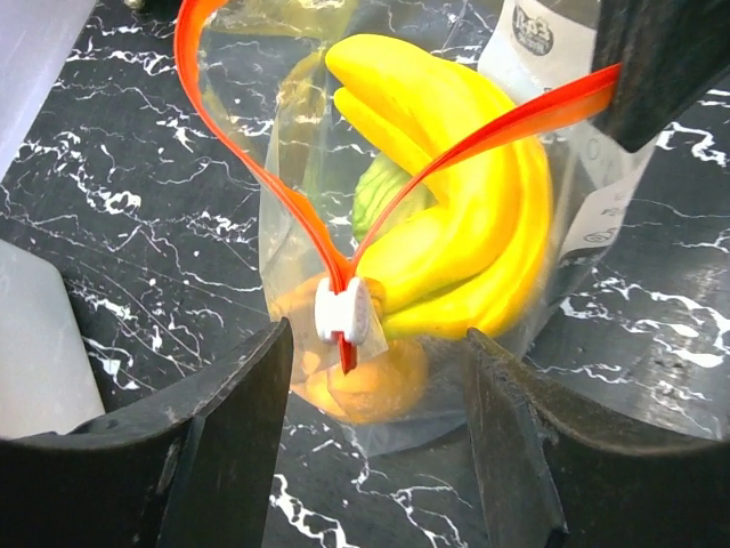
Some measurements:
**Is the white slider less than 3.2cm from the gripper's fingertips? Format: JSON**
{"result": true}

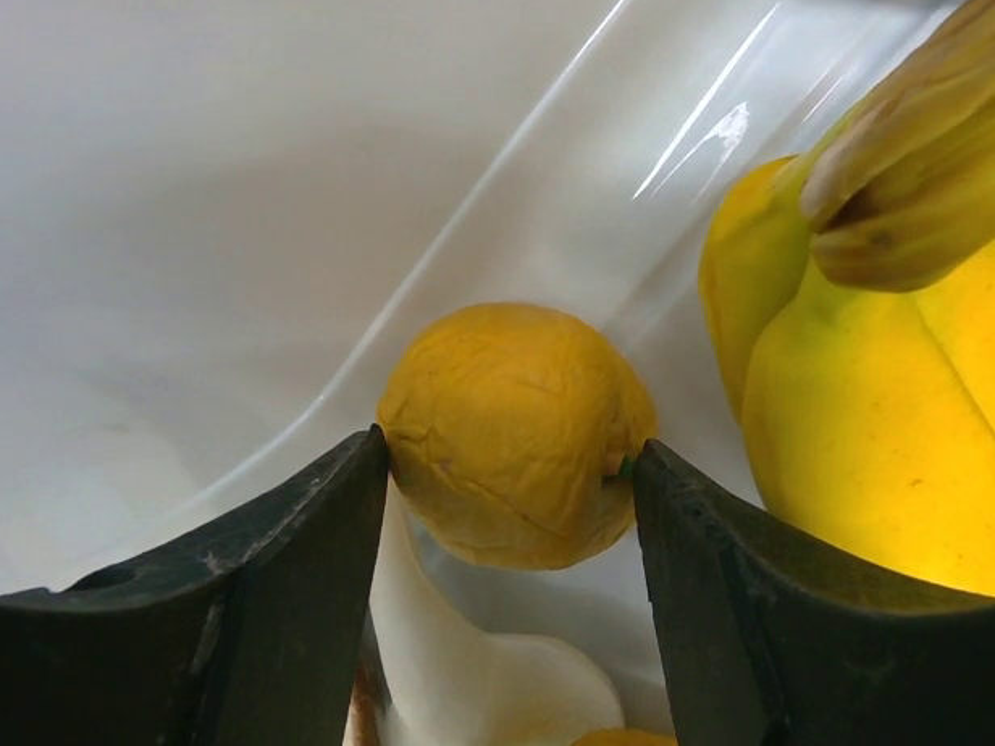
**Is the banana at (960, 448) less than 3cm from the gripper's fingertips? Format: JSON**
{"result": false}

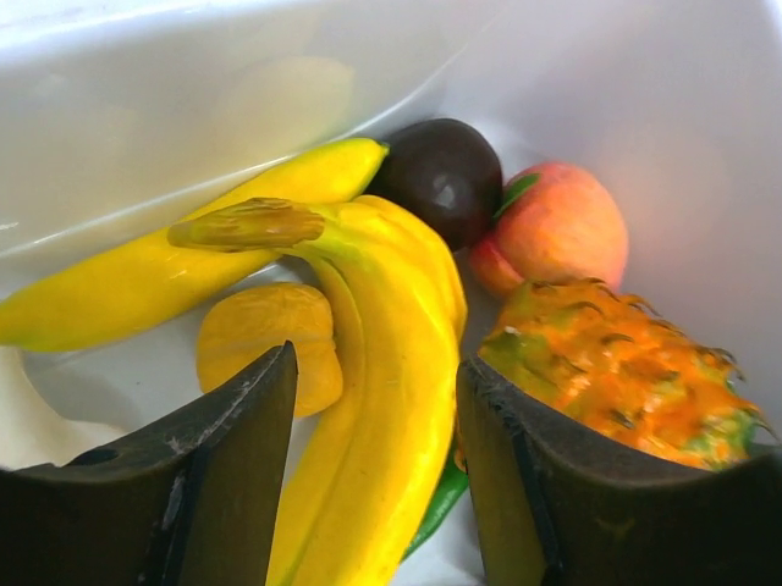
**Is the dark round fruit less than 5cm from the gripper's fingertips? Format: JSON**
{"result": false}

